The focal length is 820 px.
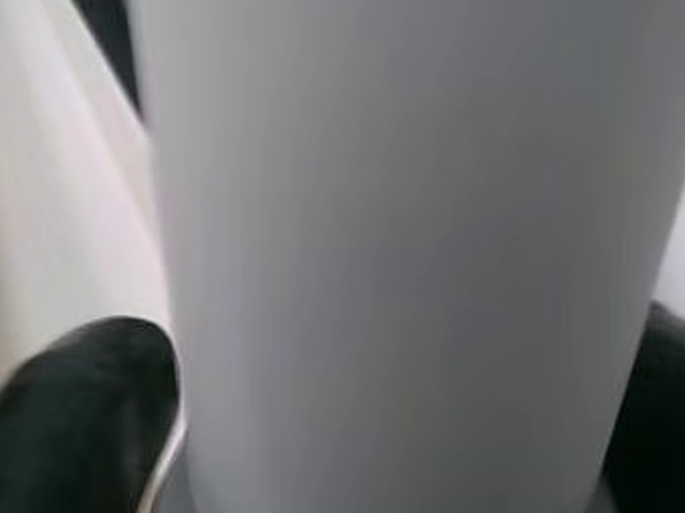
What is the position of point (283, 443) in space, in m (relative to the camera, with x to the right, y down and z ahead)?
(-0.004, 0.013, 0.056)

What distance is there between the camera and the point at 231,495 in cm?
6.2

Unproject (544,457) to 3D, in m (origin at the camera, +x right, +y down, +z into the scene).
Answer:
(0.014, 0.014, 0.058)

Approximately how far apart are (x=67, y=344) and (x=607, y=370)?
0.050 metres

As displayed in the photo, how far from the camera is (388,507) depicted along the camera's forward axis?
56 mm

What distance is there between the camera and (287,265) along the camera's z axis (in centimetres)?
5.3

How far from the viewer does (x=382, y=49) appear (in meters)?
0.047

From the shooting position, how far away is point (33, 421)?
0.064 meters

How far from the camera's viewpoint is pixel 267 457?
58 millimetres

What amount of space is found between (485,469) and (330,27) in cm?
3.1

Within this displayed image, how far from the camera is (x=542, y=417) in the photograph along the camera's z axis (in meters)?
0.056

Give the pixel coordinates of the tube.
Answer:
[429, 184]

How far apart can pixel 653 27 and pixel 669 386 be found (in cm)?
2.9

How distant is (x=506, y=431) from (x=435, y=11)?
0.028 metres

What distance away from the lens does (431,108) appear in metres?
0.049
